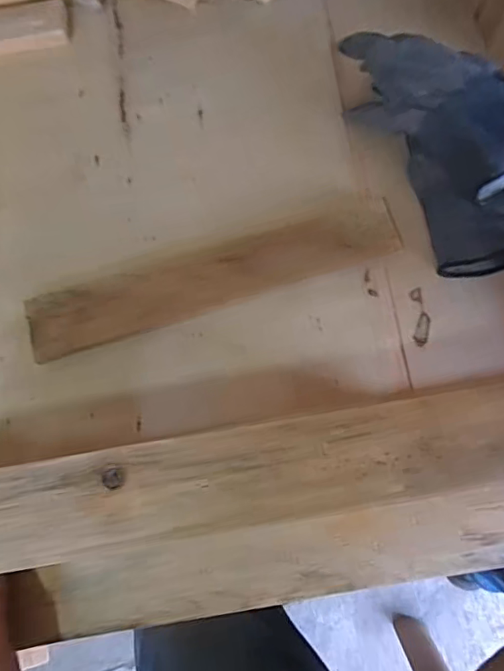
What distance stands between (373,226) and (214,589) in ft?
1.121

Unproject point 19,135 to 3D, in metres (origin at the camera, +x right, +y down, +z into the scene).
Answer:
(-0.245, -0.211, 0.508)

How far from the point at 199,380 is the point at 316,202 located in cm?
20.4

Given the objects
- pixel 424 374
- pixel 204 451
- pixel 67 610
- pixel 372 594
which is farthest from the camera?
pixel 372 594

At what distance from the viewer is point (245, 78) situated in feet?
1.670

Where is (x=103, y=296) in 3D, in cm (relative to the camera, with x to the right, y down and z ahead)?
(-13.5, -3.6, 43.9)

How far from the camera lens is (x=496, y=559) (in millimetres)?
374

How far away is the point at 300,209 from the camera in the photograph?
46.5 cm

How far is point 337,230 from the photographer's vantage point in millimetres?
457

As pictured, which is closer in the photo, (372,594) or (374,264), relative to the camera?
(374,264)

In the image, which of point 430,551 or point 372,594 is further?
point 372,594

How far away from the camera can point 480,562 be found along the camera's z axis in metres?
0.372

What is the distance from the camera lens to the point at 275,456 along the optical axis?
296mm

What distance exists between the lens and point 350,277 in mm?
452

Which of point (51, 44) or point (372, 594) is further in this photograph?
point (372, 594)

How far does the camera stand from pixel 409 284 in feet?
1.474

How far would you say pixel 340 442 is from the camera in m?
0.301

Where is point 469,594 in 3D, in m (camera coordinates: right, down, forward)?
(0.411, 0.491, 0.912)

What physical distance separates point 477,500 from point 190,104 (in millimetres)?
463

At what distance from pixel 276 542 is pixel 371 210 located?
308mm

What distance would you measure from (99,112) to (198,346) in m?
0.279

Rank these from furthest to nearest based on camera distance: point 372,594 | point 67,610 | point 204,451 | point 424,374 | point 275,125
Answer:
point 372,594, point 275,125, point 424,374, point 67,610, point 204,451
